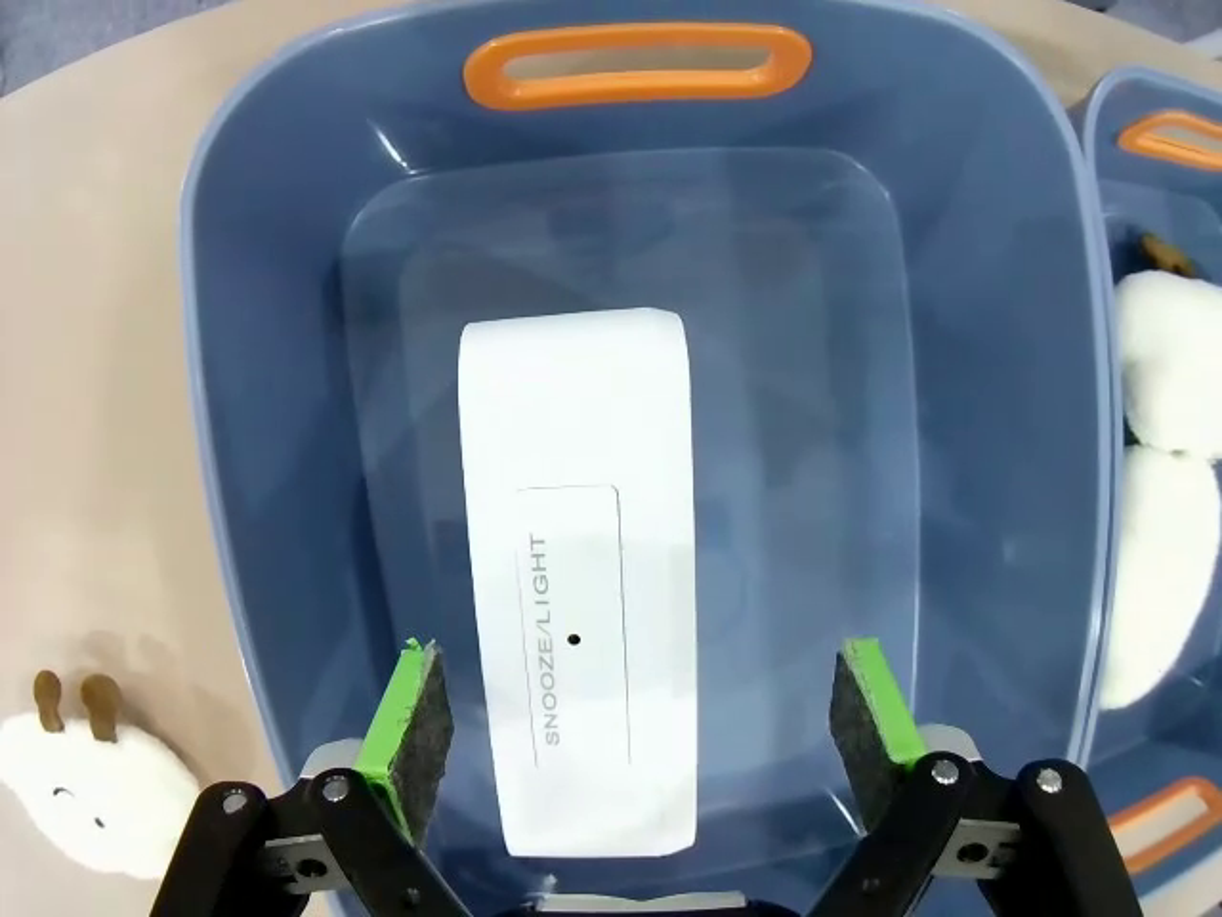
Query: Edge to edge, how wide is the thinly outlined rectangular button panel? Roughly is fine.
Result: 0.02 m
Query: Now find how far the thinly outlined rectangular button panel near (575, 623) is from the basket near (249, 381).
1: 0.09 m
2: 0.16 m
Result: 1
Query: What's the range from the camera to the basket?
1: 0.04 m
2: 0.14 m
3: 0.08 m
4: 0.02 m
Result: 2
